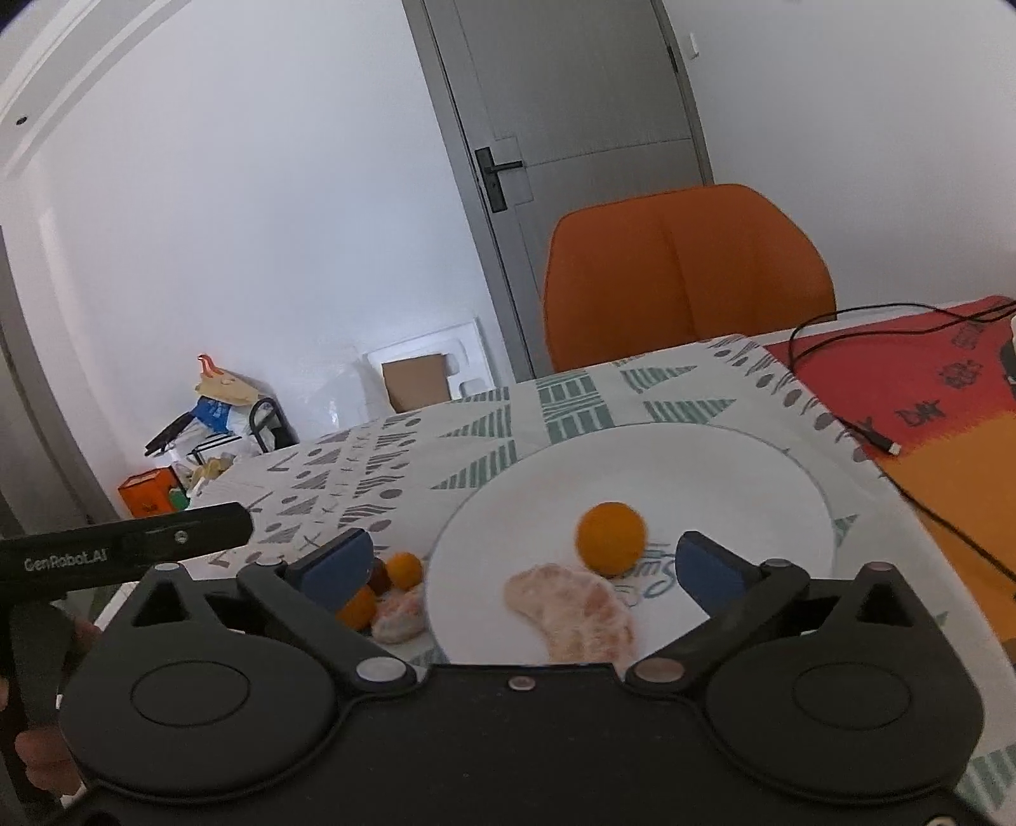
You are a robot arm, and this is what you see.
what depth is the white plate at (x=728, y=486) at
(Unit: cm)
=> 25.2cm
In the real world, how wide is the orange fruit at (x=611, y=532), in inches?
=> 1.5in
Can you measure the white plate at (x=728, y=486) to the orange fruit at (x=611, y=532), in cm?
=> 7.6cm
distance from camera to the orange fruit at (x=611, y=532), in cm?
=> 23.8cm
